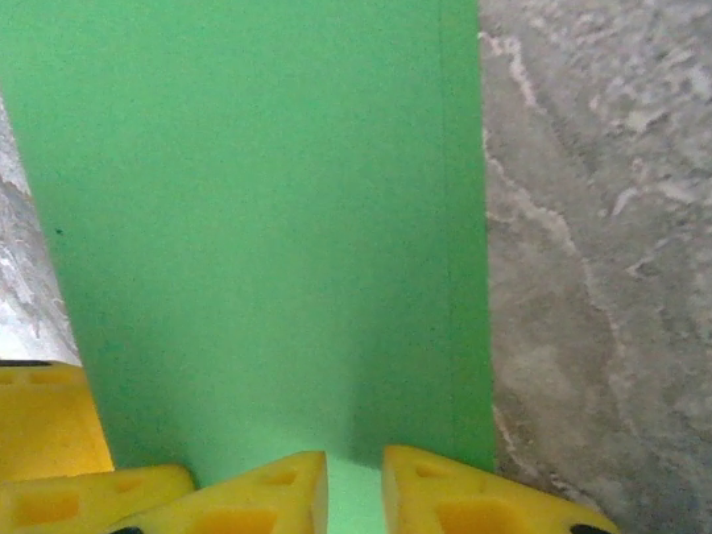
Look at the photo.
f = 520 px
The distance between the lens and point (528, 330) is 0.07 metres.
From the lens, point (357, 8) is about 0.07 metres away.
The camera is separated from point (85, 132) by 0.10 metres.
